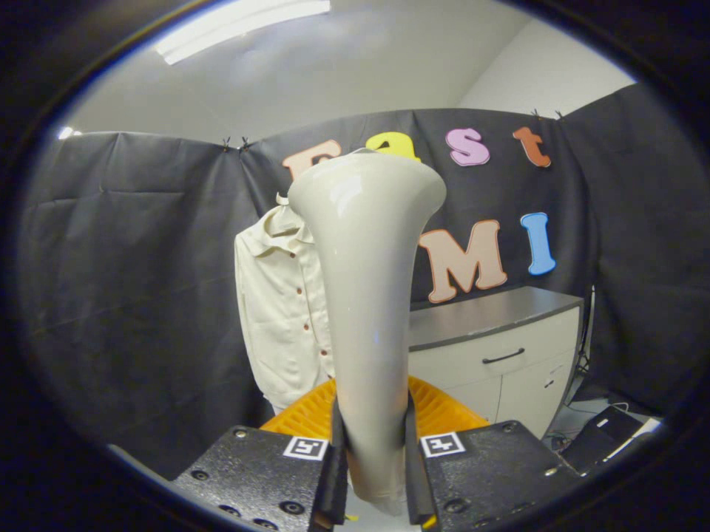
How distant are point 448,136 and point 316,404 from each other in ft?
3.81

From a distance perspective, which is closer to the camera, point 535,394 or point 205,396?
point 535,394

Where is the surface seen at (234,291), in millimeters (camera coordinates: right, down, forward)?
(-443, 101, 802)

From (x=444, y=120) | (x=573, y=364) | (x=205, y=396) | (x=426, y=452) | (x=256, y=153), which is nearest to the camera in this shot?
(x=426, y=452)

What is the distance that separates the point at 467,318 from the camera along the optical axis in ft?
1.93

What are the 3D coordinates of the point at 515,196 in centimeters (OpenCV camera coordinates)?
(69.0, -36.3, 84.7)

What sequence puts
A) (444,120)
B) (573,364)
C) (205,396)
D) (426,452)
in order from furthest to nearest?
1. (444,120)
2. (205,396)
3. (573,364)
4. (426,452)

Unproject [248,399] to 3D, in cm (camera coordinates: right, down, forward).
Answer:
(-38.9, 52.4, 66.4)

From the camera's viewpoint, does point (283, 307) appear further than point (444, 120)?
No

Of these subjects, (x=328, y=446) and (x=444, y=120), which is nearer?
(x=328, y=446)

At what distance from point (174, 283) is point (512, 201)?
4.381 feet

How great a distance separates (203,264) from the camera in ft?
2.41

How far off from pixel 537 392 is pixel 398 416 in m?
0.71

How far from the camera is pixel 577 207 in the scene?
75.8cm

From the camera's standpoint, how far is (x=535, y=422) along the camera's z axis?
44.9cm

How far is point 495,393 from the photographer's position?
0.47 metres

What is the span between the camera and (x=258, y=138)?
1028 millimetres

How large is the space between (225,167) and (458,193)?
102.9 cm

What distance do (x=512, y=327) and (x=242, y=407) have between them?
87.9 centimetres

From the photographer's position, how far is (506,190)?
2.799ft

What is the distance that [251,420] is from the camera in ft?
2.06

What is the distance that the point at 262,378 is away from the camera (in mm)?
586

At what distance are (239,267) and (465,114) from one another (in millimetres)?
1223
